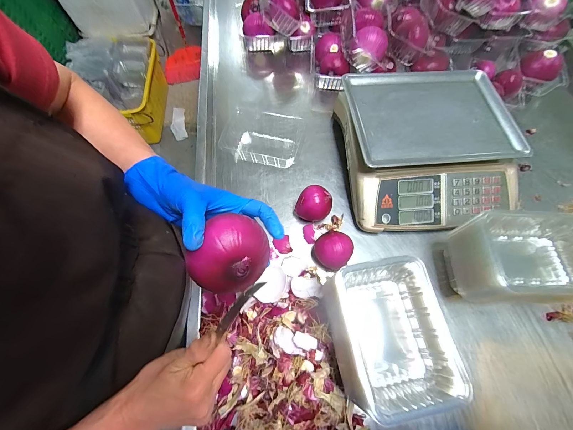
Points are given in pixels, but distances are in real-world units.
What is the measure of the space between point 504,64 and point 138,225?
1123mm

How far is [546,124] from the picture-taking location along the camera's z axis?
701 millimetres

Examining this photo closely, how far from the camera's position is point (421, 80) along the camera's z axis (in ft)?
1.89

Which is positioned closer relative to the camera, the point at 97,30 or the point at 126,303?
the point at 126,303

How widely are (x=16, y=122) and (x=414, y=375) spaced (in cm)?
48.5

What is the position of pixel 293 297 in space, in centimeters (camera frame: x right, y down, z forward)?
(1.3, 14.6, 45.4)

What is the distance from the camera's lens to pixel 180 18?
1.41 metres

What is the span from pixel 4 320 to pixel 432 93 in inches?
28.56

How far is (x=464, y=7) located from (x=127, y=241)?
0.94 m

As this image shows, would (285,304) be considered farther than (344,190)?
No

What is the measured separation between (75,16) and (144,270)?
171.8 centimetres

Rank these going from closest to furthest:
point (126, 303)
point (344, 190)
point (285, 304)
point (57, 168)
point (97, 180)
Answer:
point (57, 168) → point (97, 180) → point (126, 303) → point (285, 304) → point (344, 190)

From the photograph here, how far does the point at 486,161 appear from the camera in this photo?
49.1cm

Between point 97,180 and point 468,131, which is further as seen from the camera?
point 468,131

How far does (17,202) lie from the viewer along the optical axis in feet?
0.55

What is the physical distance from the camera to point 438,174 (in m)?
0.51

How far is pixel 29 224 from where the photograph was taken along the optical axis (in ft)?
0.56

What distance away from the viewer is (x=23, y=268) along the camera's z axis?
0.17 meters

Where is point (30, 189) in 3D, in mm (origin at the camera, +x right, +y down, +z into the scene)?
(-174, -18, 175)

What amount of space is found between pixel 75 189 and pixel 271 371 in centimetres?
34.9

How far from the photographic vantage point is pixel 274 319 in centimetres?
43.9

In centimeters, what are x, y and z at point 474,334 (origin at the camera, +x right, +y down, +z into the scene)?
(34.0, 21.7, 46.5)

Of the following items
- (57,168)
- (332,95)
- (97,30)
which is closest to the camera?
(57,168)
